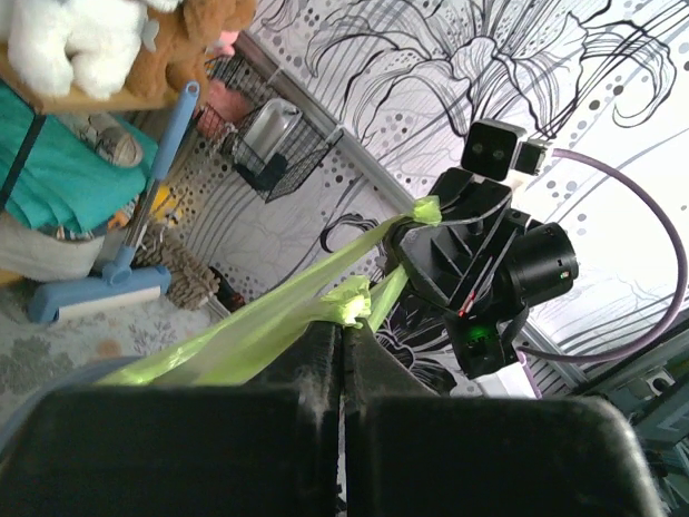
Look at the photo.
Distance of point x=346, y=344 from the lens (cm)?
10.5 cm
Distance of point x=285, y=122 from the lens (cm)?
73.2 cm
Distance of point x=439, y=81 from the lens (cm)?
76.2 cm
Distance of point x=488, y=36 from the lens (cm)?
71.7 cm
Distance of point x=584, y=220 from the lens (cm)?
74.7 cm
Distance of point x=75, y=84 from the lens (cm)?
48.6 cm
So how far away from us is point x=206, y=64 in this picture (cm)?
79.8 cm
